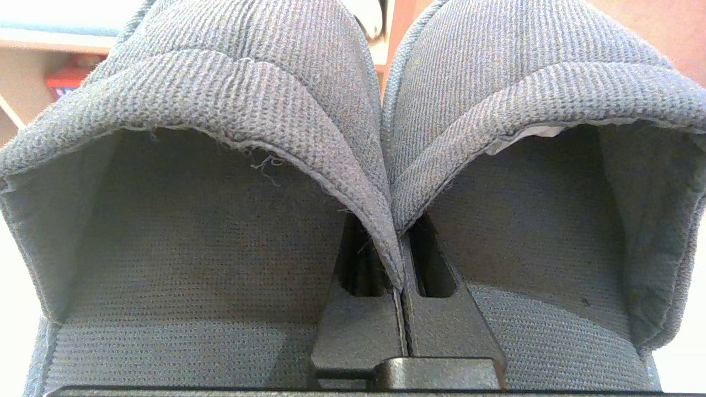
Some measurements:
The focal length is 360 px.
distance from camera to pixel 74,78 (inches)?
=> 32.4 inches from the camera.
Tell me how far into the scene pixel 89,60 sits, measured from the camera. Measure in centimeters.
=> I'd estimate 83.9 centimeters.
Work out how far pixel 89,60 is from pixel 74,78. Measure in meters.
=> Straight line: 0.056 meters.
